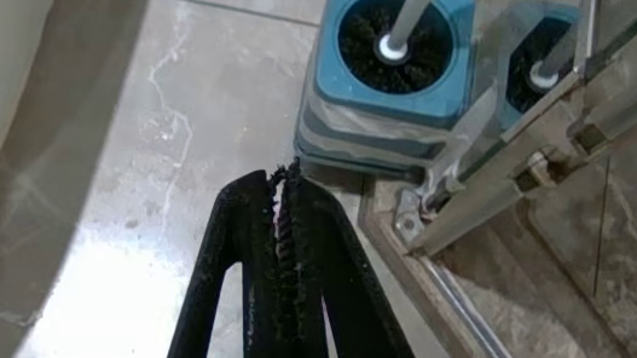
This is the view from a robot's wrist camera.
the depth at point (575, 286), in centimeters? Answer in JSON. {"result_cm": 68.1}
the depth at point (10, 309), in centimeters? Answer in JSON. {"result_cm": 62.2}
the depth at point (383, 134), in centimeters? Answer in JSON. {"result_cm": 56.1}
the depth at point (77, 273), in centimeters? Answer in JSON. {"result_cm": 63.9}
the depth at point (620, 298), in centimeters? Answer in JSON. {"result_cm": 68.4}
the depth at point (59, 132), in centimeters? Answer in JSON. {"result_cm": 66.8}
